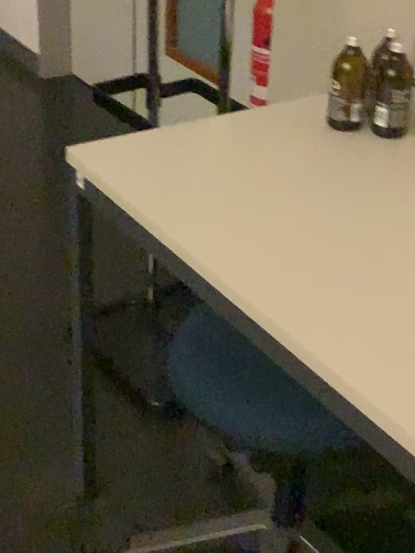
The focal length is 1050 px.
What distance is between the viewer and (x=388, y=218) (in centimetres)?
151

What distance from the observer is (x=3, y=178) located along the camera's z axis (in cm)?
321

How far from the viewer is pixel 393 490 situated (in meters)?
2.11

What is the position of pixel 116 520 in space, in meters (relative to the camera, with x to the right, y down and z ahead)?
(-0.17, 0.45, 1.99)

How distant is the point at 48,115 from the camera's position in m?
3.67

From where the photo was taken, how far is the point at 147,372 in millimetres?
2359

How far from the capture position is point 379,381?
1176 mm

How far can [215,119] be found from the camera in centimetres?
184

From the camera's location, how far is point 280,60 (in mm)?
2396

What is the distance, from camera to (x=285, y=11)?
7.66 feet
